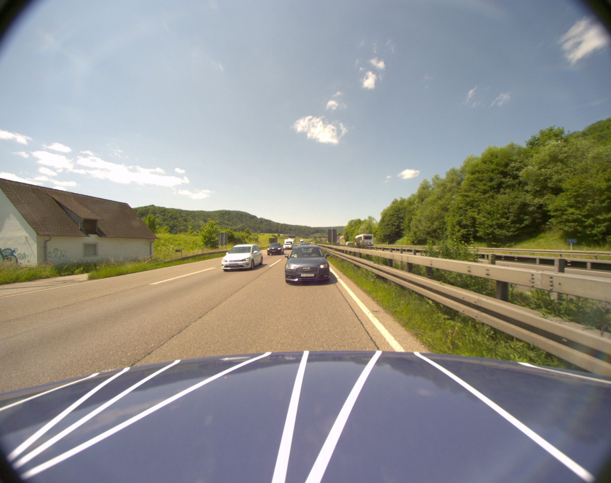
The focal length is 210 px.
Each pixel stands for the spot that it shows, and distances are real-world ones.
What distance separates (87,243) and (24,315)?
1709 cm

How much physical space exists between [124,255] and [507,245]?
4252cm

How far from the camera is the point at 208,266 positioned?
17.2 m

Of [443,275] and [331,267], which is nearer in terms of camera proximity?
[443,275]

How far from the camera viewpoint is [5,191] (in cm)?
1541

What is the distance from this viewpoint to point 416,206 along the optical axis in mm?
52337

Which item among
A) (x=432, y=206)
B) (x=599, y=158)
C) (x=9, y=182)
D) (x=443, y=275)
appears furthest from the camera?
(x=432, y=206)

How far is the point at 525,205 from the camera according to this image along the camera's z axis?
24915 millimetres

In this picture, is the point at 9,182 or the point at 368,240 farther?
the point at 368,240

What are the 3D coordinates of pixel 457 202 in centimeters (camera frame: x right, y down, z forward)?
(2443, -673, 3476)

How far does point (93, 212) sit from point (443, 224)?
49.5 m

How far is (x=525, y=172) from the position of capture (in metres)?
24.7

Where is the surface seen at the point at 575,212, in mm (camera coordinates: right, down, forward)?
(23319, -2722, 18612)

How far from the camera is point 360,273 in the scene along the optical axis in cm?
843

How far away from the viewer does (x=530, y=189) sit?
24.3 metres

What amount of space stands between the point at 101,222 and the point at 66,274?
6.88m

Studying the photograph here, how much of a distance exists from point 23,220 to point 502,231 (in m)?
45.2

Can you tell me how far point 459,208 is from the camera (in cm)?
3339

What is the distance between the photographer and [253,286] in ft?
27.7

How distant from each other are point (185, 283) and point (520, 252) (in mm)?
26875

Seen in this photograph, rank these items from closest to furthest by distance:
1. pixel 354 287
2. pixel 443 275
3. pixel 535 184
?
pixel 443 275
pixel 354 287
pixel 535 184

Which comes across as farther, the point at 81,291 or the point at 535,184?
the point at 535,184

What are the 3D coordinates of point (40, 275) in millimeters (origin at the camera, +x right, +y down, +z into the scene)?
(-17433, 2062, 14049)
